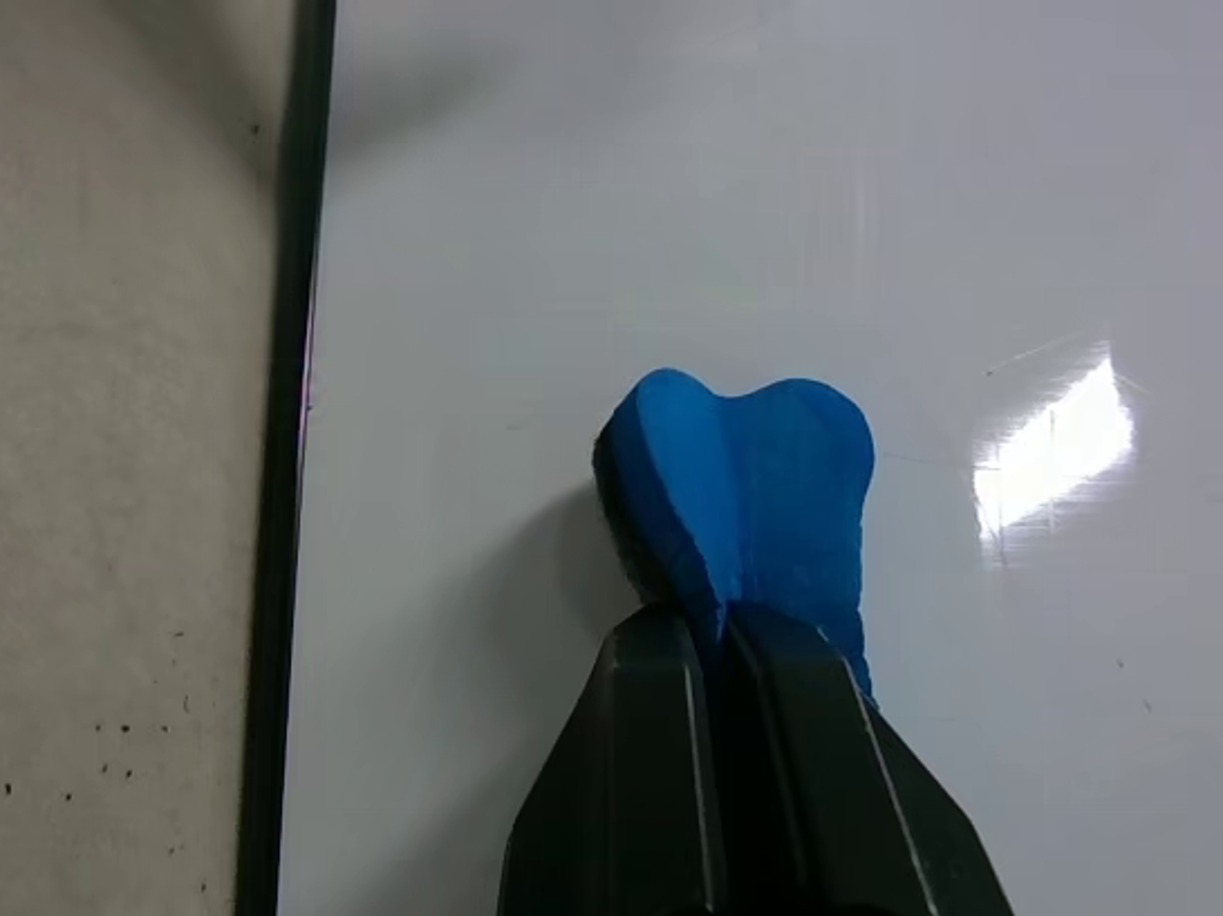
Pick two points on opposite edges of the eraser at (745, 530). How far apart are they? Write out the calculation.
Physical size: about 3.0 cm
Opposite edges: (613, 528), (861, 533)
Size in the image = sqrt((861 - 613)^2 + (533 - 528)^2) = 248 px
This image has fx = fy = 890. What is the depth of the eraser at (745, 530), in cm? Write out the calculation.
Distance = focal length * physical size / size in the image = 890 * 3.0 / 248 = 10.8 cm
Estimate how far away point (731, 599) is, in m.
0.097
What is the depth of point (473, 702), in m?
0.110
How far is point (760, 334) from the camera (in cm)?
13.2
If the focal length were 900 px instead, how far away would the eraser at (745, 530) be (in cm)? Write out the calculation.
Distance = focal length * physical size / size in the image = 900 * 3.0 / 248 = 10.9 cm
